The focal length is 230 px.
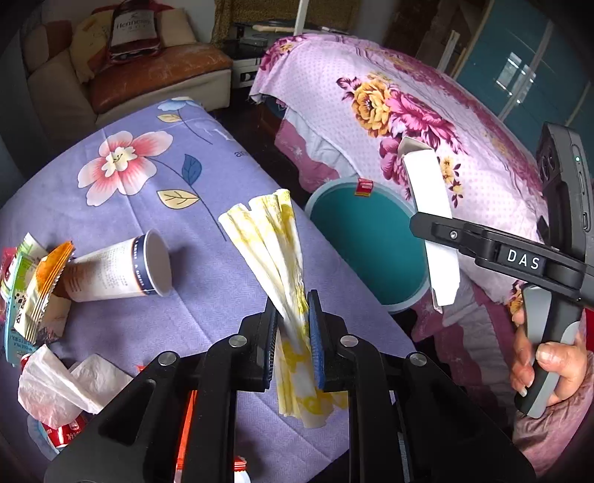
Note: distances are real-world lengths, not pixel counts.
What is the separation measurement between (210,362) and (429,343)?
0.721 metres

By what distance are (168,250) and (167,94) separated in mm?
856

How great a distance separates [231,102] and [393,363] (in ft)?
4.801

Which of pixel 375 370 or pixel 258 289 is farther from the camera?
pixel 258 289

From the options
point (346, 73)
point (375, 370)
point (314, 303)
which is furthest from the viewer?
point (346, 73)

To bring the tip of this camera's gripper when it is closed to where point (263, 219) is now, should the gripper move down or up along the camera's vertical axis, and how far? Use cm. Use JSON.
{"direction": "up", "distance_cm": 4.6}

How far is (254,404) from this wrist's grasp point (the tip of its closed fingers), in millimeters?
109

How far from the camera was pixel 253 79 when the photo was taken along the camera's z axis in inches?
44.30

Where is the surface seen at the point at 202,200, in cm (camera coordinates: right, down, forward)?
(-9.9, -4.6, 24.2)

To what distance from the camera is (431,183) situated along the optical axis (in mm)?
139

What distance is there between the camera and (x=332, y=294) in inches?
8.46

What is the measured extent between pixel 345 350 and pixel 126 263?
16.4 centimetres

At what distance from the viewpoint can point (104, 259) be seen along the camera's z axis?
0.142m

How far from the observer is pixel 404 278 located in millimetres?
393

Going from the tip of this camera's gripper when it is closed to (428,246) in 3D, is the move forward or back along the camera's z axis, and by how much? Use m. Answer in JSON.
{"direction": "forward", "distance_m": 0.019}

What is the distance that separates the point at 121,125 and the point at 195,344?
15.55 inches

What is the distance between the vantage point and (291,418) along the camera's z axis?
0.152m

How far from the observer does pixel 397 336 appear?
20.3 centimetres

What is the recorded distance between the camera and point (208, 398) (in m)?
0.050

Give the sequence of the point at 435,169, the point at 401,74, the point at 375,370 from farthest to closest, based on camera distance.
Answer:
1. the point at 401,74
2. the point at 435,169
3. the point at 375,370

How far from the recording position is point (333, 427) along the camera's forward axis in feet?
0.494

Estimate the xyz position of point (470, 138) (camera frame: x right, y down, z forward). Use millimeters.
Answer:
(400, -228, 350)

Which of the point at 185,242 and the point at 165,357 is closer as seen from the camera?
the point at 165,357

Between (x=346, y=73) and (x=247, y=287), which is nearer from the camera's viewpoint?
(x=247, y=287)

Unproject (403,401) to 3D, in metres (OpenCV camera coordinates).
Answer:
(0.038, 0.053, 0.055)

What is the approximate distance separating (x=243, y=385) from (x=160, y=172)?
0.278 meters

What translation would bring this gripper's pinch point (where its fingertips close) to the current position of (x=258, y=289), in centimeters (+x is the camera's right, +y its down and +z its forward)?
(-2.9, 0.9, 7.4)
